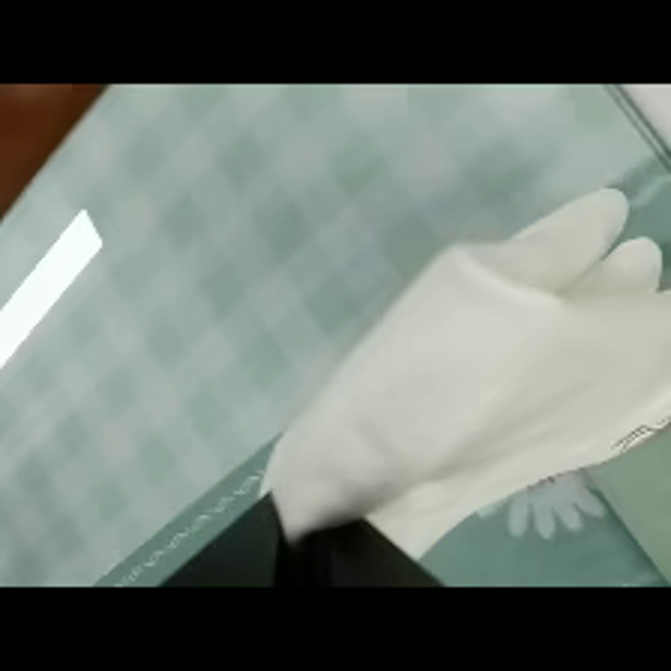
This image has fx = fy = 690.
The point at (217, 558) is how far from the camera? In centimeters, please. Digits only.

14.3

Distance of the point at (217, 558) relative to the point at (214, 567)? In centimeters, please. Digits only.

0.4

How far off is the point at (378, 561) from whoever took this picture? In centimeters, please. Digits only.

14.3

Camera-to-point at (214, 567) range? In centimeters, please. Digits only.

13.8

